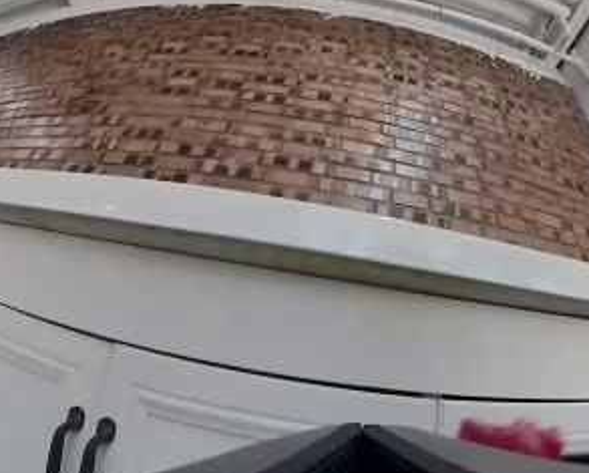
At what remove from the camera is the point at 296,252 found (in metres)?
0.262

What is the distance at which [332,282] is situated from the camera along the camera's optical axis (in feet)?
0.926

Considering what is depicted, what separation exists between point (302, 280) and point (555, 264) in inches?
10.60

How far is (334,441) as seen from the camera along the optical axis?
8.3 centimetres

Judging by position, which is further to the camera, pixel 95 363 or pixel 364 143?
pixel 364 143

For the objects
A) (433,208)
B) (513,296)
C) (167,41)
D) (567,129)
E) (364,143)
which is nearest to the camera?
(513,296)

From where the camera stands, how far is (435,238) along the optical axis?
26.2cm

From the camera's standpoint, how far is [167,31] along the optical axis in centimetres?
150.6

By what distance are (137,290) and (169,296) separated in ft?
0.116

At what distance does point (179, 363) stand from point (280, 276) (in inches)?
4.72

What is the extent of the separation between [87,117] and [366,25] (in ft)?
4.717

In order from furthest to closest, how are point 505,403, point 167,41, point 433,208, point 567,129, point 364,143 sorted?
point 167,41, point 567,129, point 364,143, point 433,208, point 505,403

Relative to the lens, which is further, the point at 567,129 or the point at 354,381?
the point at 567,129

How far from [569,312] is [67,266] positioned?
55.3cm

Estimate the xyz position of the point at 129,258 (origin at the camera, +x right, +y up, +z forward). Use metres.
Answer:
(-0.170, -0.019, 0.302)

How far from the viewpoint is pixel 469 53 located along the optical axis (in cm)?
142.0

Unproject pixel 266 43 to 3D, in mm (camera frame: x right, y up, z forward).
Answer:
(-158, 928, 1380)

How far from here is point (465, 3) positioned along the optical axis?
153.2 cm

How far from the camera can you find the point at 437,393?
226 millimetres

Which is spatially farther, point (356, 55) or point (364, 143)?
point (356, 55)

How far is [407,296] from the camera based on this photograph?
0.272 m

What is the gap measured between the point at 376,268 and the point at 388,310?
0.147 ft

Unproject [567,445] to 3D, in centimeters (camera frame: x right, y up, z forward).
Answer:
(26.6, -20.5, 18.1)
